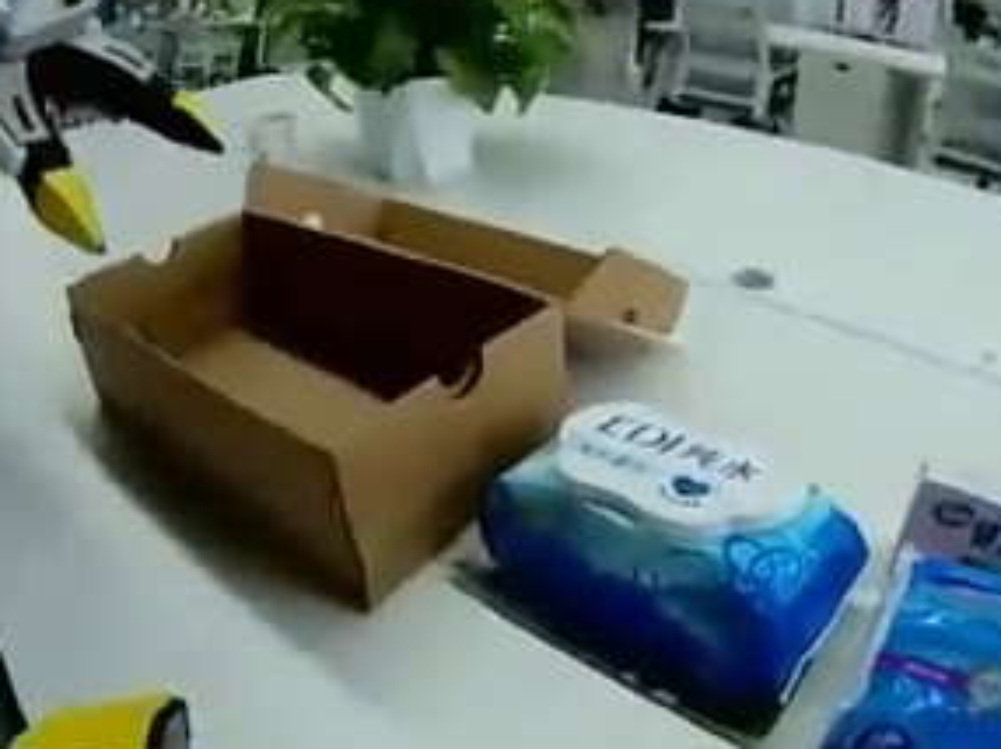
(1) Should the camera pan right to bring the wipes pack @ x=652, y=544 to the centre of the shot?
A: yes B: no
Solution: A: yes
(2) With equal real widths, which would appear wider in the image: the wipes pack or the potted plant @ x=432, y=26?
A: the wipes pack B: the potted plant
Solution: A: the wipes pack
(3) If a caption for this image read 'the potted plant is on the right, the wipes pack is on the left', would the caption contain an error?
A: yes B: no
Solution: A: yes
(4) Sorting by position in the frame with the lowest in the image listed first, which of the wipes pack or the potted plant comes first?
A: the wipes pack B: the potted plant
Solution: A: the wipes pack
